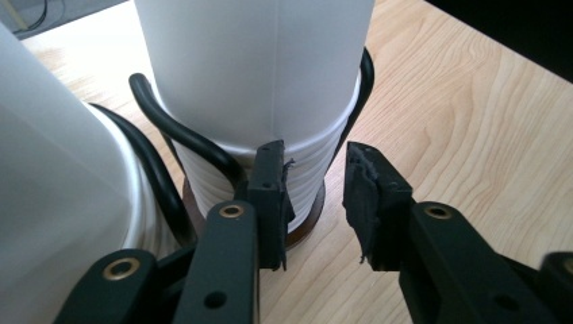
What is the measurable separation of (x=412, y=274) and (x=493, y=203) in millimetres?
227

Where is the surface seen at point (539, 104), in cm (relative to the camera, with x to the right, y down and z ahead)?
(27.6, -6.3, 31.7)

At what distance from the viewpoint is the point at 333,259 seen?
212 mm

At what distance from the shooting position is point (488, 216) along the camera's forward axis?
0.242 metres

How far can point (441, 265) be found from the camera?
0.057 metres

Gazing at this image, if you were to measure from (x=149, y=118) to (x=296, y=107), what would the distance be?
0.056 metres

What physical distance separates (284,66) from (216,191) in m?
0.067

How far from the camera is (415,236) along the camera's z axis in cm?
7.0

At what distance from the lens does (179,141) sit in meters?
0.105

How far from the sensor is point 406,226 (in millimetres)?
80

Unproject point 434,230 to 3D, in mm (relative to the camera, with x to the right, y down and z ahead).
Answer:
(33, 15, 65)

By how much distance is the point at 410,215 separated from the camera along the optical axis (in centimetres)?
7.4

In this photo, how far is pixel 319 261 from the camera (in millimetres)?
210

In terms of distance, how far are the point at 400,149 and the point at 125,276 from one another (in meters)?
0.255

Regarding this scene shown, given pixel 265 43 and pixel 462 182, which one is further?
pixel 462 182

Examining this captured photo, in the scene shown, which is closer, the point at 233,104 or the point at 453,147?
the point at 233,104

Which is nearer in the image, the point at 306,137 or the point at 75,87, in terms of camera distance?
the point at 306,137

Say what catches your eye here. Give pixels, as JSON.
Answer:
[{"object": "black wire holder", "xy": [184, 139]}]
